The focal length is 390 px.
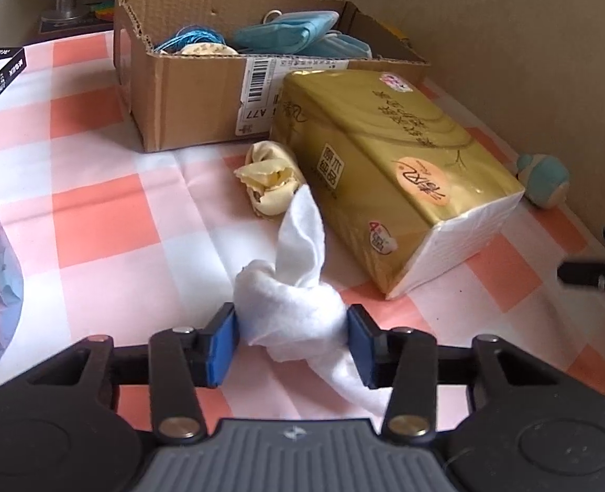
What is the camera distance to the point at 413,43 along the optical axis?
44.2 cm

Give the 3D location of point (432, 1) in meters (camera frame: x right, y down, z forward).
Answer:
(0.164, -0.299, 0.394)

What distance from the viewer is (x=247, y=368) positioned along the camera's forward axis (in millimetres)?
161

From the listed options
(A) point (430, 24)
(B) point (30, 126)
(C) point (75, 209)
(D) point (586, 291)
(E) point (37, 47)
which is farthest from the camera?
(A) point (430, 24)

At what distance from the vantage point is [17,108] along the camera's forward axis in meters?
0.23

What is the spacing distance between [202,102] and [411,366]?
19.2cm

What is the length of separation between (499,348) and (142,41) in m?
0.22

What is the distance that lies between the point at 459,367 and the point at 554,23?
37.8 cm

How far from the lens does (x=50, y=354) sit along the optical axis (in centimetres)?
14.0

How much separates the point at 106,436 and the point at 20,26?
1239 millimetres

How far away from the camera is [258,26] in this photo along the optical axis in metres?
0.29

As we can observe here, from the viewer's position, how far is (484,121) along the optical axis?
1.290 feet

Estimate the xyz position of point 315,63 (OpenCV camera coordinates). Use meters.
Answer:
(0.008, -0.116, 0.229)

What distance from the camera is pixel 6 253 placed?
13.7 centimetres

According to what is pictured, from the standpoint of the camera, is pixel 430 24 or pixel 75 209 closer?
pixel 75 209

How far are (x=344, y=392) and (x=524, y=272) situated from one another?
0.574 ft

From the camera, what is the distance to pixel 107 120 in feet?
0.80

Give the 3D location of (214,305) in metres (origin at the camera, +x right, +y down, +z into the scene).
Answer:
(-0.041, 0.028, 0.177)

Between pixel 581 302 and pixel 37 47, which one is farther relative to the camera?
pixel 37 47

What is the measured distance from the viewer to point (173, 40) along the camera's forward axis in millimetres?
276

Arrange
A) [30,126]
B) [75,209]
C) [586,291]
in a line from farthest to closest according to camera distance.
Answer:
[586,291], [30,126], [75,209]

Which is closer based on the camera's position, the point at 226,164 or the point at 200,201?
the point at 200,201

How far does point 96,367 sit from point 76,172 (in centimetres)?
17.5
